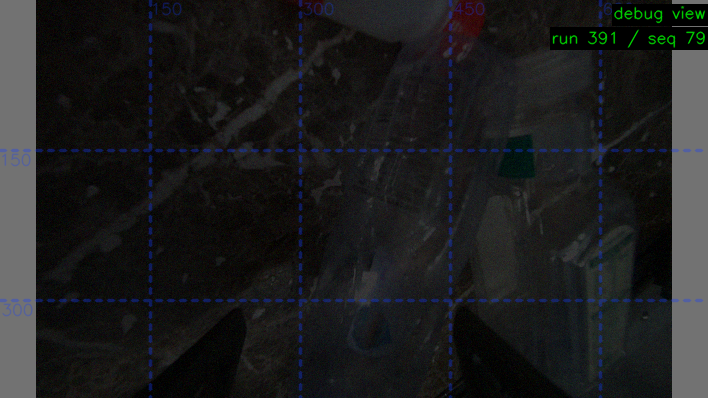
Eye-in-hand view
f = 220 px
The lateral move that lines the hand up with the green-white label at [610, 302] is 11.8 cm to the right.
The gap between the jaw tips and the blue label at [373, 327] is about 2.1 cm.
